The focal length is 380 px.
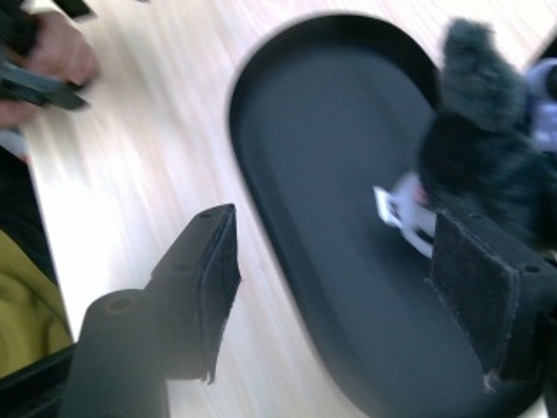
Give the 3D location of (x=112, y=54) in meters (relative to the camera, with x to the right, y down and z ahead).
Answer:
(-0.145, -0.135, 0.339)

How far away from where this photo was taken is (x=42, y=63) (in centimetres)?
28.3

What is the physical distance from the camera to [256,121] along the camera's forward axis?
300 millimetres

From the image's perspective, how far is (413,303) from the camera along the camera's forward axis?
24.8 cm

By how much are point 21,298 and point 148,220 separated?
6.32 inches

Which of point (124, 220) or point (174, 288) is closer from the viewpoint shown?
point (174, 288)

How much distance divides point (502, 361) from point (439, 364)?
19.2 centimetres

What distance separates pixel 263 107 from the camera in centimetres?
30.2

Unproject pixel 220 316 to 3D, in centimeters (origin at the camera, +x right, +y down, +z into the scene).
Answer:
(-1.2, 2.3, 8.3)

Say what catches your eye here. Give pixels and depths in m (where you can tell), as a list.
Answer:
- plush keychain (509, 175)
- tray (326, 175): 0.280 m

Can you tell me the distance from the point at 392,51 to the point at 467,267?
246 millimetres

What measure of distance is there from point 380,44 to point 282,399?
0.876ft

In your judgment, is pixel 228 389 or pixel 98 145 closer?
pixel 228 389

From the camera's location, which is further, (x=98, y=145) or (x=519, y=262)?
(x=98, y=145)

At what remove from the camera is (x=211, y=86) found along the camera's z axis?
0.32m

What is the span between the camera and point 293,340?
0.851 ft

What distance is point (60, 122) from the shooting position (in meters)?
0.33

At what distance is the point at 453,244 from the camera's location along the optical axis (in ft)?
0.29
